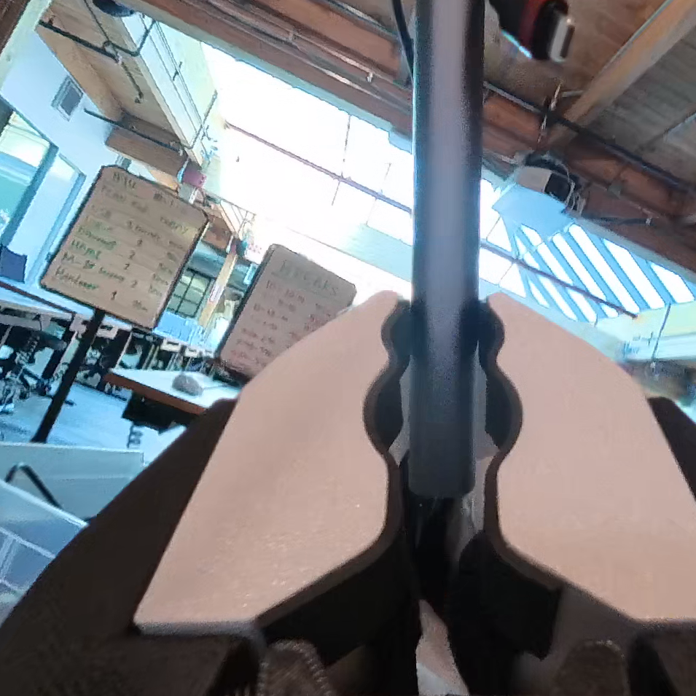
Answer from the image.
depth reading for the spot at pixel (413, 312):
0.13 m
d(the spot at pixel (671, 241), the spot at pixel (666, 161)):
0.67 m
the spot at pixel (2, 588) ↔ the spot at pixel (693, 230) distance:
5.12 m
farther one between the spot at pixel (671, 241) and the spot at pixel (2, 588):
The spot at pixel (671, 241)
